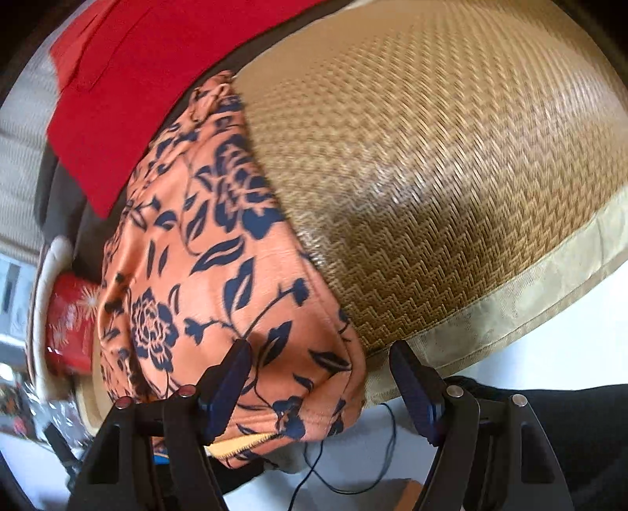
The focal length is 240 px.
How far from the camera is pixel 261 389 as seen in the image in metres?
0.109

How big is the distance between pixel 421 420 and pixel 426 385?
13 millimetres

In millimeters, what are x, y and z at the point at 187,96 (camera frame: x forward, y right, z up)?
(332, -259, 360)

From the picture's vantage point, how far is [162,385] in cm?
14.6

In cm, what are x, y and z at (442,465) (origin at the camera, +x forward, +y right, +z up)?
(4.0, 3.1, -4.7)

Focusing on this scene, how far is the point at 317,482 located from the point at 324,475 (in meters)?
0.035

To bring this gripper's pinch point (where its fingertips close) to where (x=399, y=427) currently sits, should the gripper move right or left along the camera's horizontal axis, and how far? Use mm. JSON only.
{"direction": "right", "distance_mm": 158}

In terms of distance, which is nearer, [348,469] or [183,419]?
[183,419]

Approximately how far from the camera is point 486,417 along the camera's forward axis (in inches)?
2.21

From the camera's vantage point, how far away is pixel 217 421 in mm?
69

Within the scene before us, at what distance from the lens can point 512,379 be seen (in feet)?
0.807

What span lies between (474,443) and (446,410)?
2.1 centimetres

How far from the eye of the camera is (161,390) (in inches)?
5.82

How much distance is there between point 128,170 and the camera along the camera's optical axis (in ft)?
1.333

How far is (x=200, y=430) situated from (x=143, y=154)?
596 mm

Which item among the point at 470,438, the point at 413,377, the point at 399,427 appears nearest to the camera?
the point at 470,438

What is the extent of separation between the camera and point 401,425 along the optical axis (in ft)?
1.244

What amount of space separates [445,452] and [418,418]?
2.9 centimetres

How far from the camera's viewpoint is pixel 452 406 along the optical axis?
62 millimetres

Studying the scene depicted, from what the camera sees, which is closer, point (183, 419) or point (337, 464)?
point (183, 419)

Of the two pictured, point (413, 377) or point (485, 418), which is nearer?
point (485, 418)

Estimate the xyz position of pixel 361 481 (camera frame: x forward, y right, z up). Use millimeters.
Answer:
(376, 97, -444)

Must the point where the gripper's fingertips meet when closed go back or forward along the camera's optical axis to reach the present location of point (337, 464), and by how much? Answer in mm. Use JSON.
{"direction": "forward", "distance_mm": 287}

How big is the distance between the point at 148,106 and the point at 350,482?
0.932 m

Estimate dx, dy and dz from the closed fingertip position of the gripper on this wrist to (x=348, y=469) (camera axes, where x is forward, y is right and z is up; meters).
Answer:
(0.270, 0.067, -0.386)

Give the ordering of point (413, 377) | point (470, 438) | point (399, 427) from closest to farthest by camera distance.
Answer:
point (470, 438) < point (413, 377) < point (399, 427)

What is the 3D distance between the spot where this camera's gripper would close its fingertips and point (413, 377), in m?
0.059
